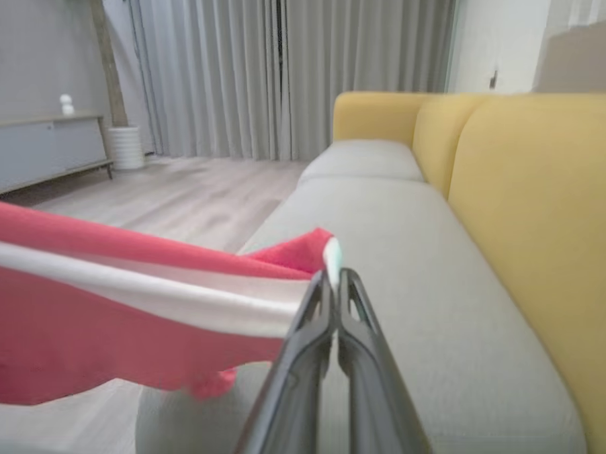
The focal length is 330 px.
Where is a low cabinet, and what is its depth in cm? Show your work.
Location: (2, 153)
Edges: (0, 123), (9, 191)
Size in pixels = √((9 - 0)² + (191 - 123)²) = 69 px
Physical size ≈ 35.9 cm
Depth = focal length · physical size / size in pixels = 330 · 35.9 / 69 = 171.7 cm
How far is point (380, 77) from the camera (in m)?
2.982
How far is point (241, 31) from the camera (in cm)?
293.0
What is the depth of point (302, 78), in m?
3.058
